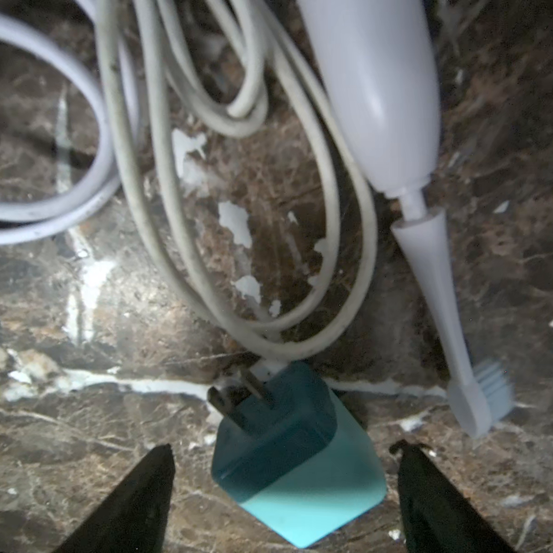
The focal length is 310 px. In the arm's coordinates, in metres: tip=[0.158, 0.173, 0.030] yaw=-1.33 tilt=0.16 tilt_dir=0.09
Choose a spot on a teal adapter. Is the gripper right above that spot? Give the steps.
Teal adapter: at (294, 460)
Spot straight below the gripper: (284, 461)
Offset right in the picture ≈ 0.003 m
Offset up in the picture ≈ 0.003 m
Picture right, in the arm's axes = (cos(yaw), sin(yaw)) = (cos(-1.33), sin(-1.33)) = (0.238, -0.971)
Picture up, in the arm's axes = (-sin(yaw), cos(yaw)) = (0.971, 0.238)
Move = offset right × picture right + offset up × picture up = 0.003 × (0.238, -0.971) + 0.003 × (0.971, 0.238) = (0.004, -0.002) m
Target = tip + move = (0.158, 0.173) + (0.004, -0.002) = (0.162, 0.171) m
Length of the move = √(0.004² + (-0.002)²) = 0.004 m
Lined up (within 0.02 m)? 0.004 < 0.02, so yes
